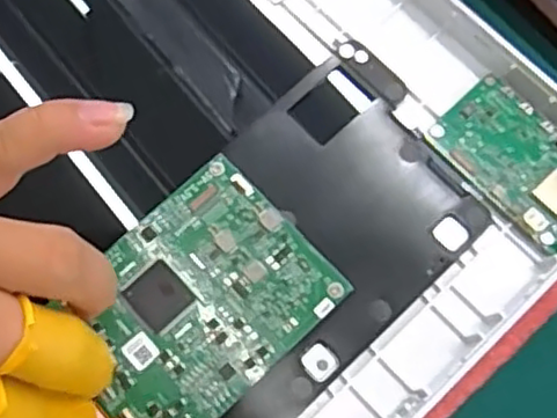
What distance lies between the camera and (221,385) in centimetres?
27.2

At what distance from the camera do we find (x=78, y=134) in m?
0.204

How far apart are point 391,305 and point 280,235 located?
0.048m

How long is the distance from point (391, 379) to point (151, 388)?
0.285 ft

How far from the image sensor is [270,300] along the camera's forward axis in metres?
0.282

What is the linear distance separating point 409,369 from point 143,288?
100 millimetres

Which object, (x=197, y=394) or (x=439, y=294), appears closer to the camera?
(x=197, y=394)

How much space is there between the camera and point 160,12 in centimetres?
123.4

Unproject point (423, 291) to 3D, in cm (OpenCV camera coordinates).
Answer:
(5.1, 3.0, 29.8)

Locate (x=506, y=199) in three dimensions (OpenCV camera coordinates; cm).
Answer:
(8.4, -0.4, 31.1)

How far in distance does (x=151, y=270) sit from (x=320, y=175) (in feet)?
0.250

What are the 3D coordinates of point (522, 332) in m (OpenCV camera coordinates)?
(0.087, 0.045, 0.305)

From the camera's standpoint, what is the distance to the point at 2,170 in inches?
8.07

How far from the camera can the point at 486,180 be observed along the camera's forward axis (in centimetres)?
31.2

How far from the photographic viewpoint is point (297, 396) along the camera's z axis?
0.920 feet

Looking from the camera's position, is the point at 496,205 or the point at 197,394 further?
the point at 496,205

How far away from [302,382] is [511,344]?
7.9cm

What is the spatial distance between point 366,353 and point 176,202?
0.088 meters

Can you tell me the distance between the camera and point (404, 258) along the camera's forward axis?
299 millimetres

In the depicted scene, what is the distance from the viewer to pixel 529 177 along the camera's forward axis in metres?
0.314
